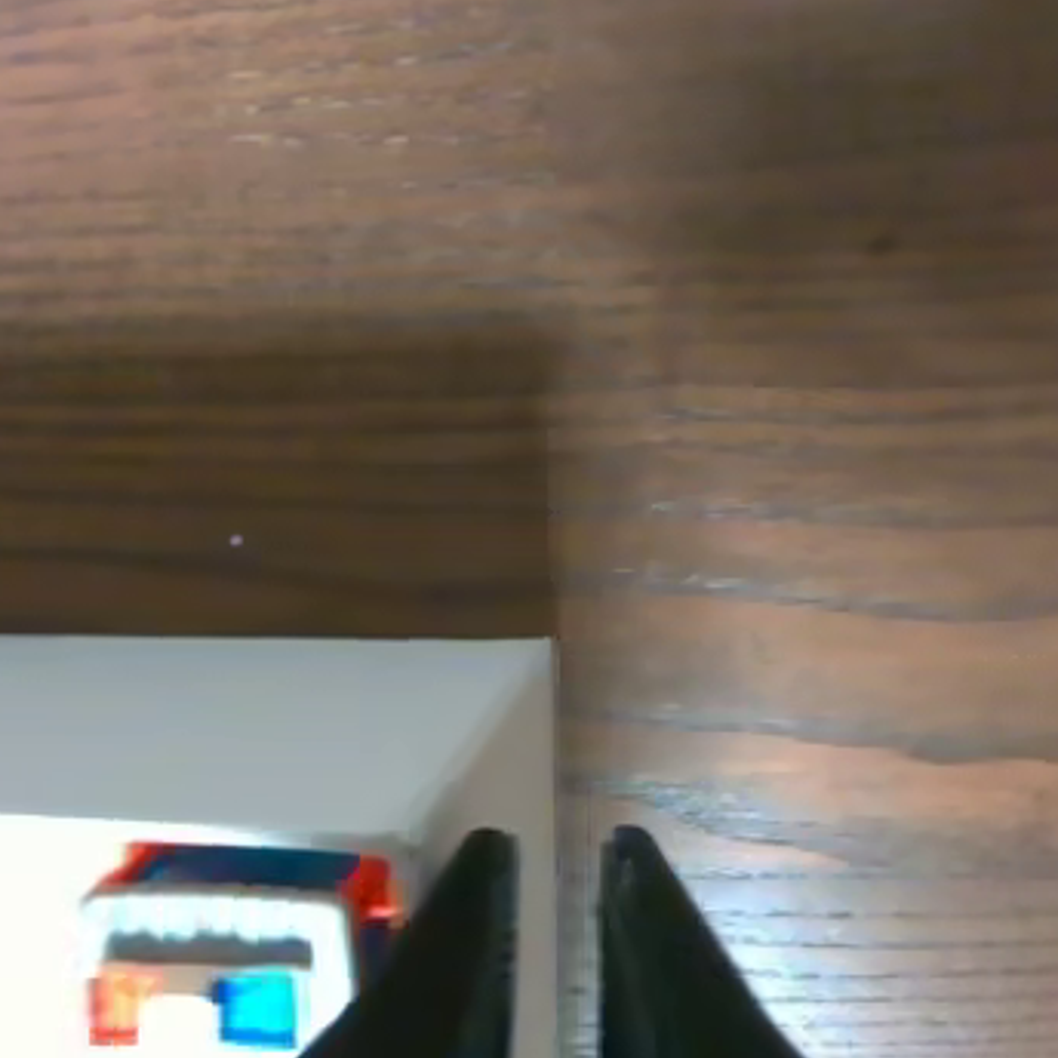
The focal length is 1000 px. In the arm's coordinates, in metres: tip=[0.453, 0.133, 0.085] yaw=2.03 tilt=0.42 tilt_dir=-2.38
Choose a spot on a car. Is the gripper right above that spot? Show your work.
Car: at (235, 933)
Spot straight below the gripper: (616, 713)
Error right in the image ≈ -0.040 m
Error up in the image ≈ -0.013 m
Image right, in the arm's axes = (cos(yaw), sin(yaw)) = (cos(2.03), sin(2.03)) = (-0.443, 0.896)
Image up, in the arm's axes = (-sin(yaw), cos(yaw)) = (-0.896, -0.443)
Move = error right × image right + error up × image up = -0.040 × (-0.443, 0.896) + (-0.013) × (-0.896, -0.443) = (0.029, -0.030) m
Goal = tip + move = (0.453, 0.133) + (0.029, -0.030) = (0.482, 0.103) m
Length of the move = √(0.029² + (-0.030)²) = 0.042 m
Lined up (within 0.02 m)? 0.042 ≥ 0.02, so no
